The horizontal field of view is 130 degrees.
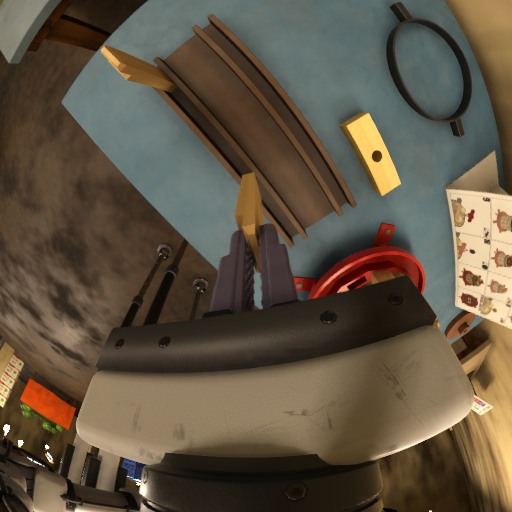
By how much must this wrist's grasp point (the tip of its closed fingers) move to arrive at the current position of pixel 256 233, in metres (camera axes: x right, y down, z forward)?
(0.000, -0.002, -0.024)

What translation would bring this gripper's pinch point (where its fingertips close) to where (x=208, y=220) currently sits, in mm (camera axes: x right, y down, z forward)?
(-76, -46, 200)

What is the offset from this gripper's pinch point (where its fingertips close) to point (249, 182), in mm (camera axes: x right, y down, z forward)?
(-6, -60, 59)

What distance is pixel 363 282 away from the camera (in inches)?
13.58

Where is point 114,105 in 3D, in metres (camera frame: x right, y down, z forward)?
(-0.214, -0.227, 0.239)

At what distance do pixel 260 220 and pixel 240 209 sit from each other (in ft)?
0.080

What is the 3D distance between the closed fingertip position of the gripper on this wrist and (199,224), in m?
0.227

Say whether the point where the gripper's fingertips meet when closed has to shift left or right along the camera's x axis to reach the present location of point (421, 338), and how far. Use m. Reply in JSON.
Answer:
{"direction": "right", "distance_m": 0.040}

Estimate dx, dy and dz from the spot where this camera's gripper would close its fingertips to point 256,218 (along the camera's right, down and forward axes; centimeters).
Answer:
(0.0, -1.3, -0.9)

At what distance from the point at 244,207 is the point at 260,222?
0.065ft

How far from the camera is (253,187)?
19.3cm

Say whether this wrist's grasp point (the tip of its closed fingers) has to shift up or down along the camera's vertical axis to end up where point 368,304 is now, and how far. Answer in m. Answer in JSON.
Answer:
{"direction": "down", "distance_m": 0.025}

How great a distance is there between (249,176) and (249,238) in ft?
0.429

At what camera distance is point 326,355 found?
0.165ft

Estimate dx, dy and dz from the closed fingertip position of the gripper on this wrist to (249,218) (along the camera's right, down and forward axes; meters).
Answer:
(-0.004, -0.012, -0.015)

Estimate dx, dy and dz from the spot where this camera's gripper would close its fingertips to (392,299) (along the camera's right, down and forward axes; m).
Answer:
(0.039, 0.023, -0.097)

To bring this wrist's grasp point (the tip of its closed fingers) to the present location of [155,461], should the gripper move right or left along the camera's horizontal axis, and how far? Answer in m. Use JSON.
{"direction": "left", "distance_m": 0.024}

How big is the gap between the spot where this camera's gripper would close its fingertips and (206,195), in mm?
209

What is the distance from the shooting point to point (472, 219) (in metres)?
0.289

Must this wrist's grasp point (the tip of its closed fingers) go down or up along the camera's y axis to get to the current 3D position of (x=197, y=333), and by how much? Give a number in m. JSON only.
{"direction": "down", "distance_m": 0.035}
